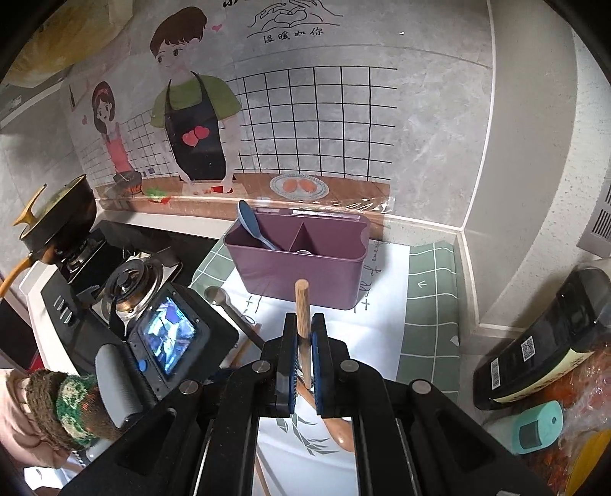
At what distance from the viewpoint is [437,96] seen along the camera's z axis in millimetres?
229

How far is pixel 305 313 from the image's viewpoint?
11.1cm

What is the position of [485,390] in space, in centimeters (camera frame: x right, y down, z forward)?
(21.8, 15.8, 18.6)

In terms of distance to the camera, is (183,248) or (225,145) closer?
(225,145)

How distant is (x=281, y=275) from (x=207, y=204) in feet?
1.085

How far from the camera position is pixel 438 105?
0.238 m

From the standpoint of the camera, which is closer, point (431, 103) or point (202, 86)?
point (431, 103)

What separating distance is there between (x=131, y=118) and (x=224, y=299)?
0.548 m

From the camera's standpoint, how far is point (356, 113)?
295mm

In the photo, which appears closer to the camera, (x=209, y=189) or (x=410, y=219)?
(x=410, y=219)

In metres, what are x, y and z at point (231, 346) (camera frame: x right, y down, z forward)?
(-0.051, 0.061, 0.150)

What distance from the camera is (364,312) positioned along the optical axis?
1.080 feet

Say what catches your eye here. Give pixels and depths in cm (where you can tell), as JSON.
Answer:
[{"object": "wooden handle", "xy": [302, 305]}, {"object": "blue spoon", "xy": [250, 225], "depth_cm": 33.4}, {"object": "holder", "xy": [298, 271], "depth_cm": 30.1}]

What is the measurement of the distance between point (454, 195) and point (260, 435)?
44.6cm

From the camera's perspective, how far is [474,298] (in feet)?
0.846

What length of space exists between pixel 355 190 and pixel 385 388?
0.367 metres

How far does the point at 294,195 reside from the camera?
1.449ft

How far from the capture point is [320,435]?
0.697 feet
